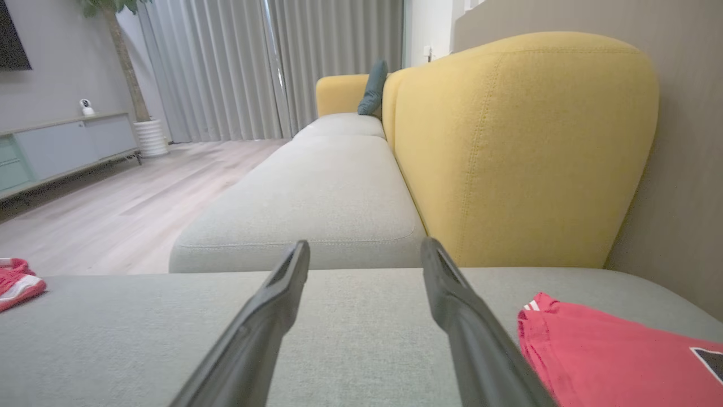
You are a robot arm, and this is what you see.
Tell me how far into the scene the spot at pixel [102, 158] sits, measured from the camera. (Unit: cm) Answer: 225.0 centimetres
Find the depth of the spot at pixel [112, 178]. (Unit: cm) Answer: 229.0 centimetres
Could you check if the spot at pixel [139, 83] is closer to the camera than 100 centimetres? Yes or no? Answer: No
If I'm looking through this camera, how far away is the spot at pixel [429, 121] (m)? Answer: 0.626 metres
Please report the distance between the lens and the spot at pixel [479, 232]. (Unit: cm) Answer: 47.5 centimetres
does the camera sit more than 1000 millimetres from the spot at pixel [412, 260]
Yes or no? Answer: No
